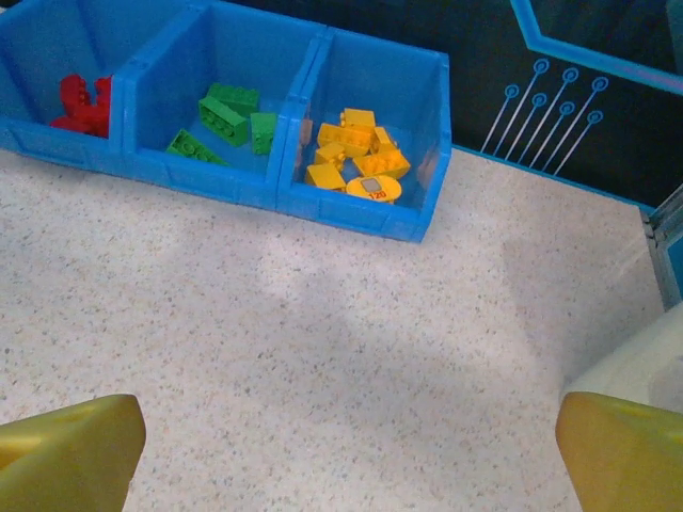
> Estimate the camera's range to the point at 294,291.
The camera is 15.7in from the point at 294,291.
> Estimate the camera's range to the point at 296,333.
The camera is 14.7in from the point at 296,333.
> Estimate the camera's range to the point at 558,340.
The camera is 16.2in from the point at 558,340.
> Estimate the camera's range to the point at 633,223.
The camera is 21.5in from the point at 633,223.
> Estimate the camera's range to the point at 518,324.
The camera is 16.4in from the point at 518,324.
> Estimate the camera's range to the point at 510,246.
The camera is 19.0in from the point at 510,246.
